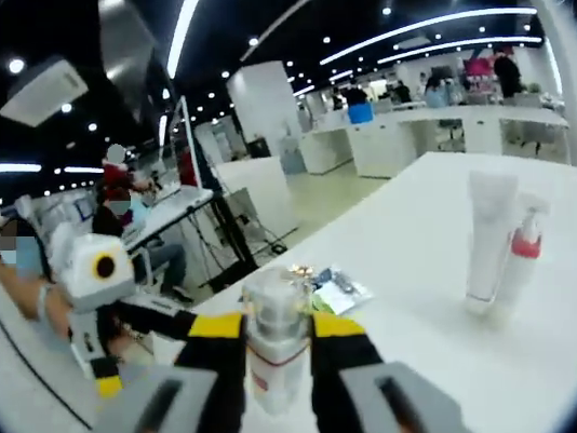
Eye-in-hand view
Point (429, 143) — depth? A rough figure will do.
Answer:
2.7 m from the camera.
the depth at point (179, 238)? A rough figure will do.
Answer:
Maybe 1.7 m.
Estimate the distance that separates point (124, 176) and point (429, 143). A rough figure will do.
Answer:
3.7 m or so.
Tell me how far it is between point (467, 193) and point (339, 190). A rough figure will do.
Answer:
That's roughly 2.5 m.
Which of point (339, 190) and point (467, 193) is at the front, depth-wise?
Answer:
Should be point (467, 193).
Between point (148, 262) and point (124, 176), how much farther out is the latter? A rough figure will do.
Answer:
Something like 0.5 m.
